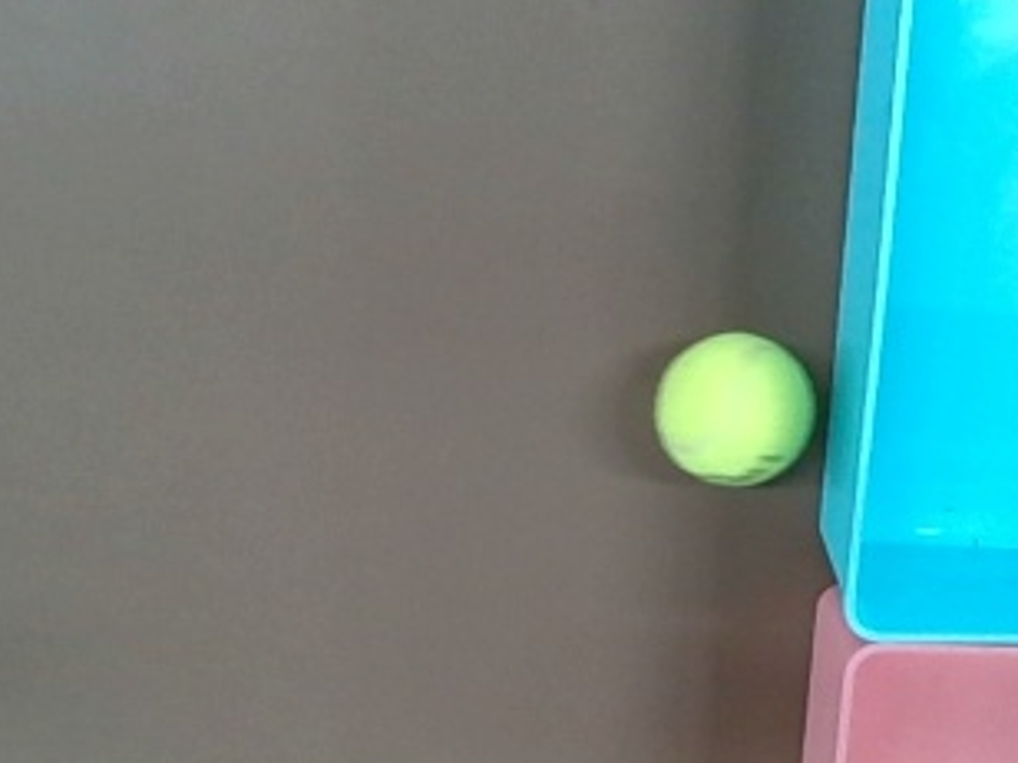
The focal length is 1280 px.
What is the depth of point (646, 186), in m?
0.561
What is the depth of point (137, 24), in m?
0.541
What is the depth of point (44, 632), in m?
0.610
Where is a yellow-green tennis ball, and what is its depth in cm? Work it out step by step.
Position in the image: (735, 394)
Edges: (656, 407), (814, 407)
Span in the image = 814 - 656 = 158 px
True span ≈ 7.0 cm
Depth = focal length · true span / span in the image = 1280 · 7.0 / 158 = 56.7 cm
